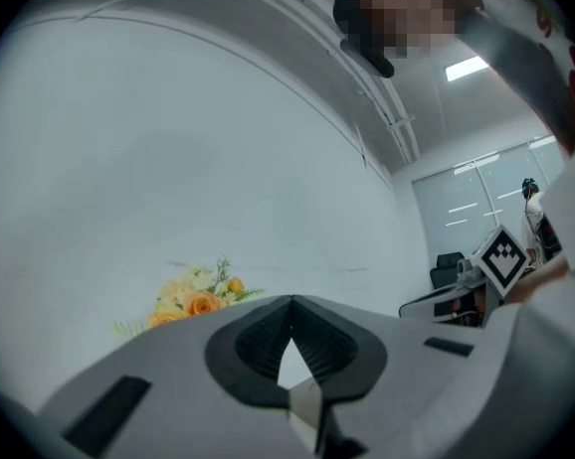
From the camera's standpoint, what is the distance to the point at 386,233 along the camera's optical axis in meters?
1.157

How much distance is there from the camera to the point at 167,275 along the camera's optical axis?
0.262m

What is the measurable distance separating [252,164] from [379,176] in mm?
1476

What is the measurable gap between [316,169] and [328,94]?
116.8cm

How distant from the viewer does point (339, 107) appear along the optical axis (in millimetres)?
1187

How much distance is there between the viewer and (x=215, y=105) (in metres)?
0.376

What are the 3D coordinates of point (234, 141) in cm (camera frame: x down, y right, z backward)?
(-27.3, -16.6, -40.9)

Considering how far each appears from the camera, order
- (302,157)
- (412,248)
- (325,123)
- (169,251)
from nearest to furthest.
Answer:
(169,251)
(302,157)
(325,123)
(412,248)

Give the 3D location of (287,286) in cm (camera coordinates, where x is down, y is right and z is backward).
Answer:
(17.9, 0.1, -45.3)

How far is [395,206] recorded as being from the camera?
162.8cm

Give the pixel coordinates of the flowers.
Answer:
(198, 297)

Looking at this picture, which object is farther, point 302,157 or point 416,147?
point 416,147

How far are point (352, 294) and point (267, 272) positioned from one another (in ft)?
1.626

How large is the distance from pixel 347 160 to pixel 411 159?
1642 millimetres

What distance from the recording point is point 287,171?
535 millimetres

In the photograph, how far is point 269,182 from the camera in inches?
18.62

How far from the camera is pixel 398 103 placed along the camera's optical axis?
3.185ft

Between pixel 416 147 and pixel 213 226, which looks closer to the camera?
pixel 213 226
